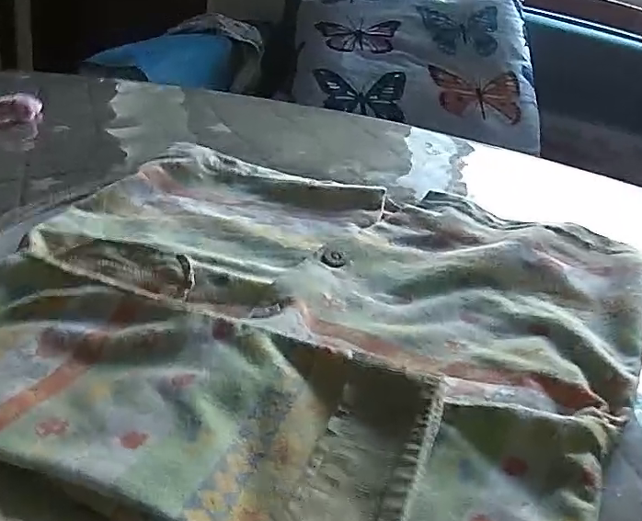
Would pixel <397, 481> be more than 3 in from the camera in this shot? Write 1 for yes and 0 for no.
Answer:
1
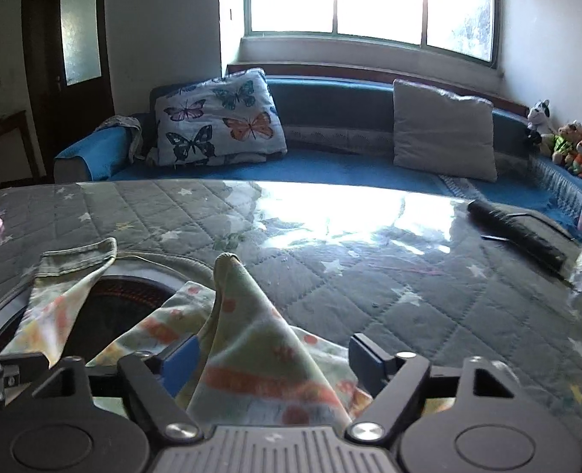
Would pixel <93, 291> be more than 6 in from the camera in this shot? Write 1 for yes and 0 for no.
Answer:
1
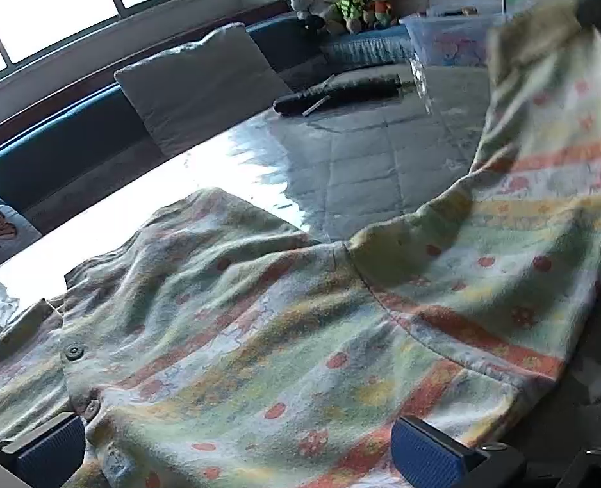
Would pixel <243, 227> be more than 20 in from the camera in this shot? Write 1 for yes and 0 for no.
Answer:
0
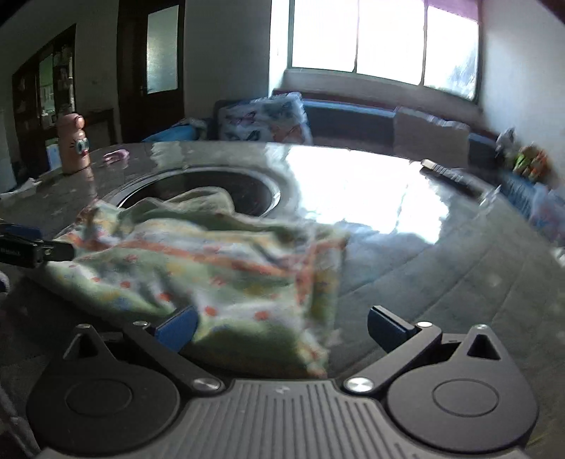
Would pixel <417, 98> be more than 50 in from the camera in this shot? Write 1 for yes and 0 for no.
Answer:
1
